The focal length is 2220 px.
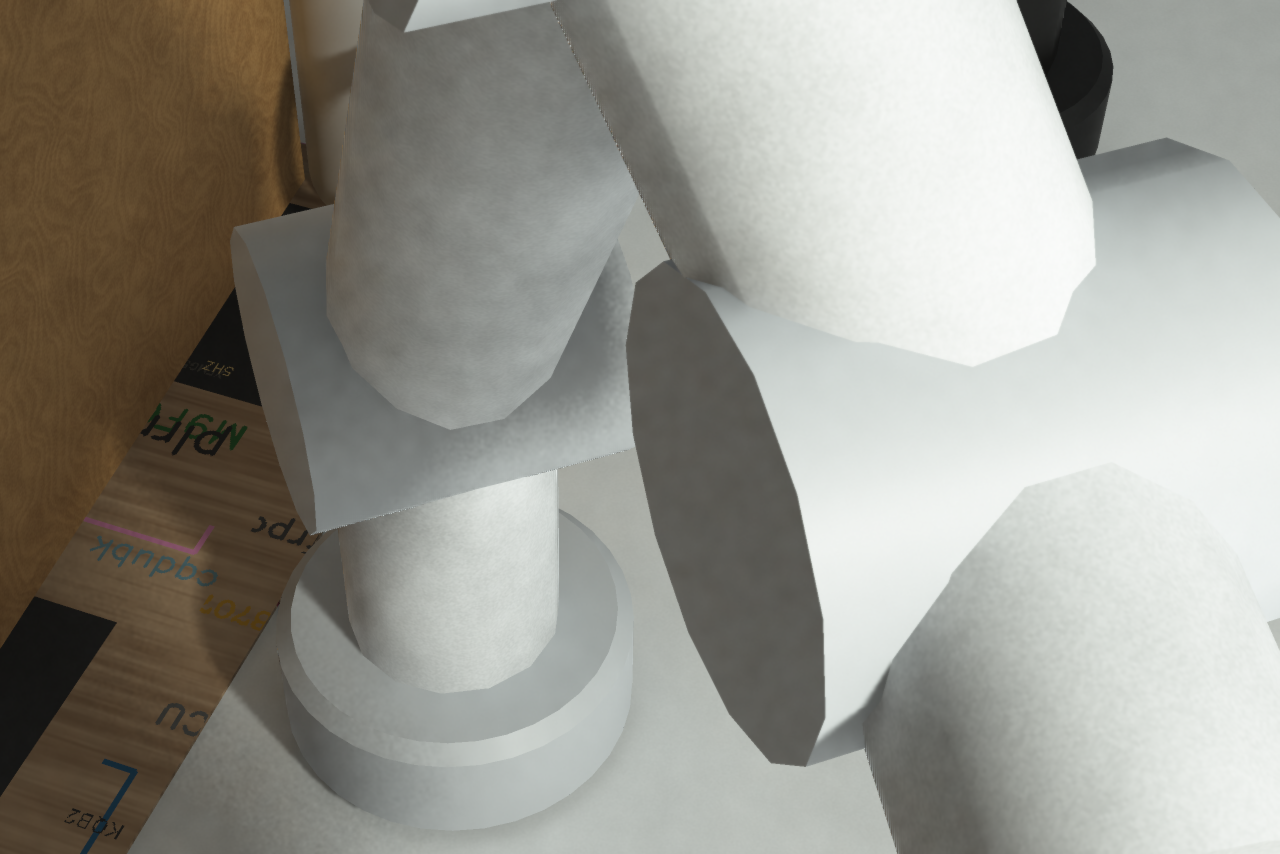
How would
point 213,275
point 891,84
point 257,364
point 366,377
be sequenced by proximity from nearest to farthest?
point 891,84 → point 366,377 → point 257,364 → point 213,275

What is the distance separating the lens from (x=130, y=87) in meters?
0.575

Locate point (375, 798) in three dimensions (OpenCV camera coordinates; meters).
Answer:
(-0.064, 0.090, 0.537)

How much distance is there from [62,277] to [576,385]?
0.564 ft

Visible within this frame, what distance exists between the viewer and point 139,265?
0.605 metres

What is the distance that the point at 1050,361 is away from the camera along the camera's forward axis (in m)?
0.265

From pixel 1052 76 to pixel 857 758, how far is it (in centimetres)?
24.8

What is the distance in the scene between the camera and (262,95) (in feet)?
2.164

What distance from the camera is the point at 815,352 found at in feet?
0.855

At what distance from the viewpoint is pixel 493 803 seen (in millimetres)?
534

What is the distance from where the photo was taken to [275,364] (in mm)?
457

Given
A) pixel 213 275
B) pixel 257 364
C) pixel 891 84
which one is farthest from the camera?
pixel 213 275

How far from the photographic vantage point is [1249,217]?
0.279 m

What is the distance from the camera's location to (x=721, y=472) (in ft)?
0.919

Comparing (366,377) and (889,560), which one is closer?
(889,560)

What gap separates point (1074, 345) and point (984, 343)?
0.47 inches

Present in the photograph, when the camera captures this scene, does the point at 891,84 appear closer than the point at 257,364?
Yes

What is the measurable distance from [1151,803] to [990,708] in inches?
0.84

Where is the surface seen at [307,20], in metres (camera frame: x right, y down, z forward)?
(-0.097, -0.118, 0.647)

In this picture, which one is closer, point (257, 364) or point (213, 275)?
point (257, 364)

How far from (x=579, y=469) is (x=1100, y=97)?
20.9 cm

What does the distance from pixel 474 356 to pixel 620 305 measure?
0.057m

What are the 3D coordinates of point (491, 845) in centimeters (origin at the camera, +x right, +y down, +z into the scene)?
(-3.6, 10.2, 54.2)
